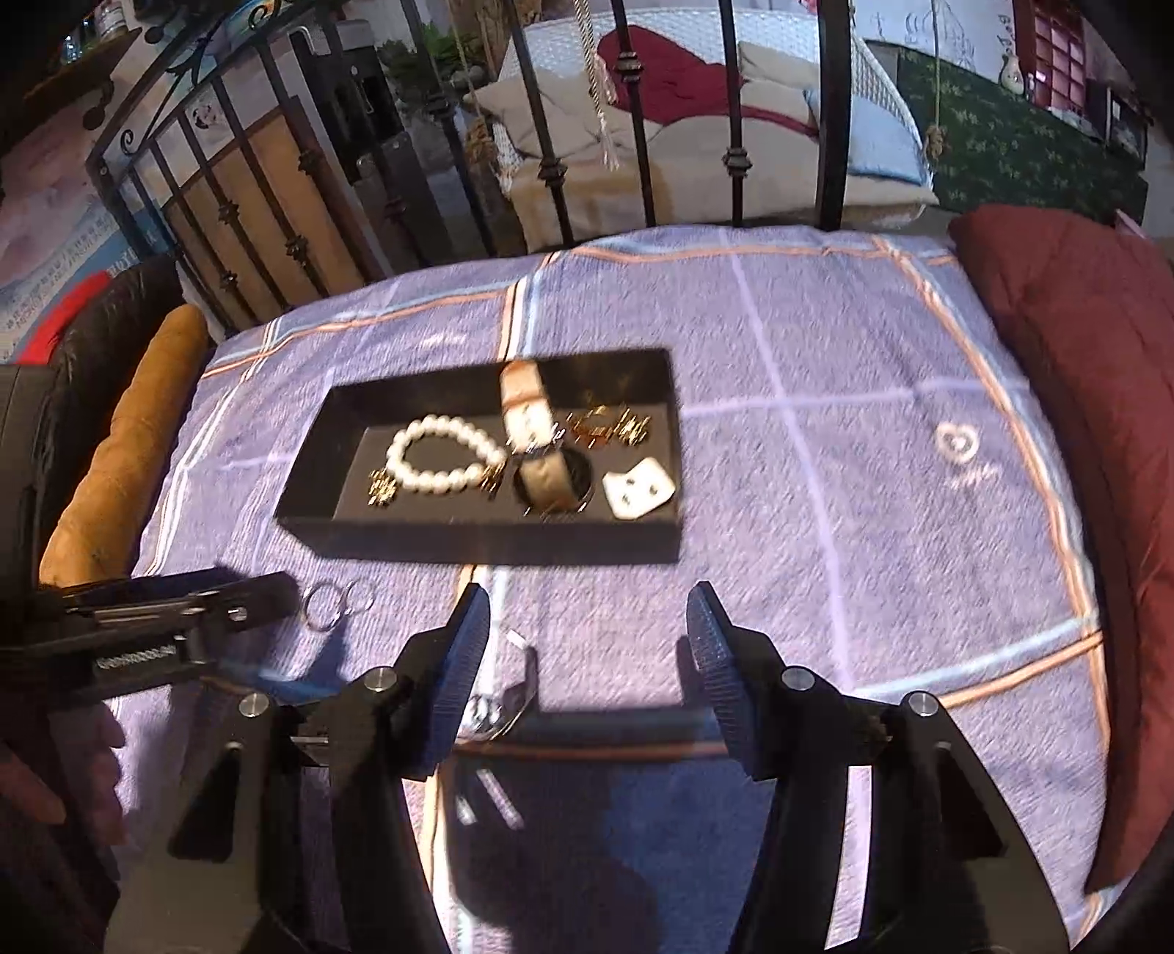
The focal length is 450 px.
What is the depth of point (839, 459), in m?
0.198
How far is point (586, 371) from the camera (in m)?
0.224
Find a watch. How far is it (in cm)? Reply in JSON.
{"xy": [532, 432], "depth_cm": 17.4}
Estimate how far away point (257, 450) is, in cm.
28.1
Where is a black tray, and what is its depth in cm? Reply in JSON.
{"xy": [323, 508], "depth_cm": 22.8}
